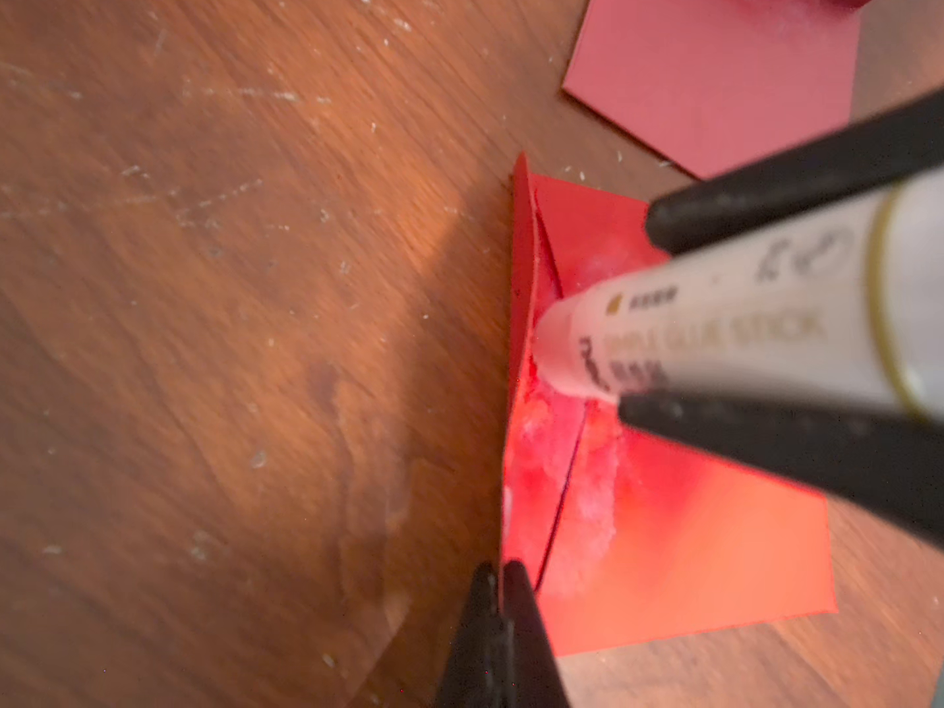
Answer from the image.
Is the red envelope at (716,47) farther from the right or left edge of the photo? Left
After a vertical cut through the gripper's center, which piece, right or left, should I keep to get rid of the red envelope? Left
